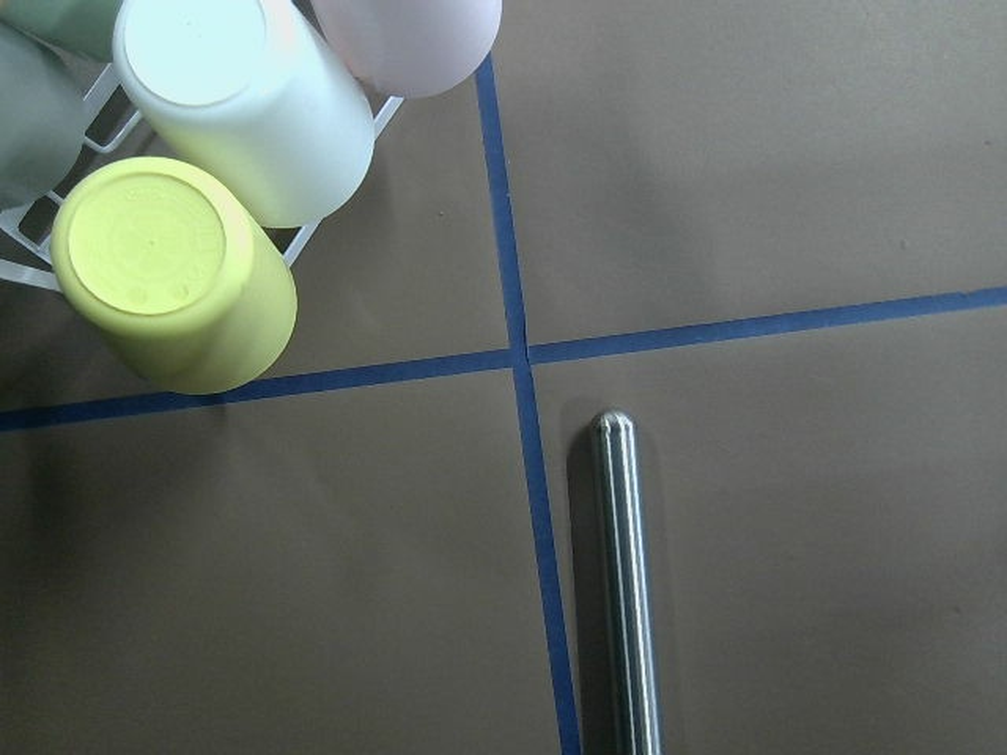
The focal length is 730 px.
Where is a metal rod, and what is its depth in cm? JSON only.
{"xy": [614, 428], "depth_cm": 36.0}
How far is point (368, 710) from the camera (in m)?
0.369
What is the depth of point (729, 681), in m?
0.372
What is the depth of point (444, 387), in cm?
37.5
